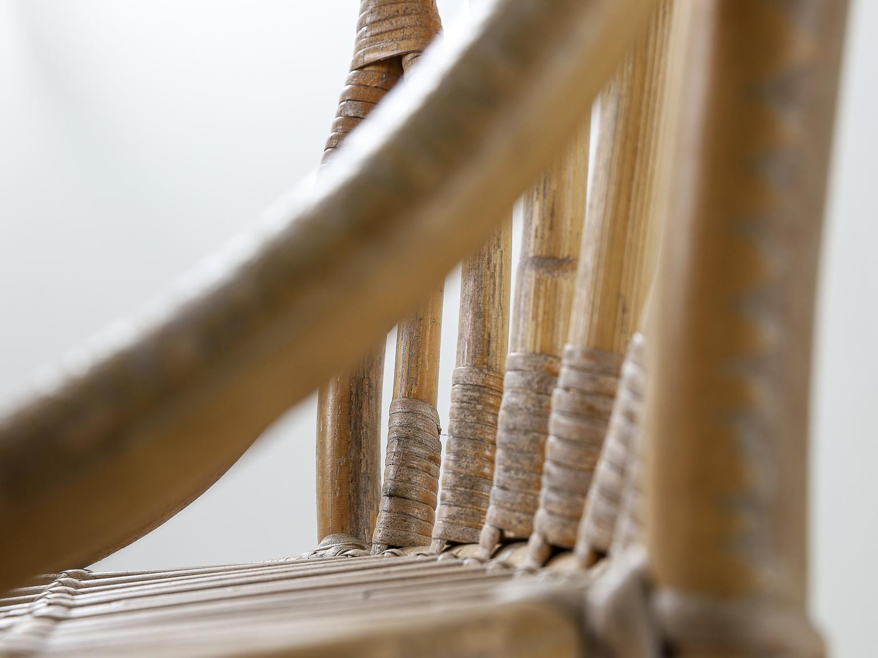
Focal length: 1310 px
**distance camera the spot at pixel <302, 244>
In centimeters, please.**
Around 33.1 cm

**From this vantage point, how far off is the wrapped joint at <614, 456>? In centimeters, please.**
Around 41.3 cm

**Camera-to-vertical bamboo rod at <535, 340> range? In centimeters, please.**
Around 58.7 cm

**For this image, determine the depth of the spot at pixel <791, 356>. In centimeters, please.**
Around 35.0 cm

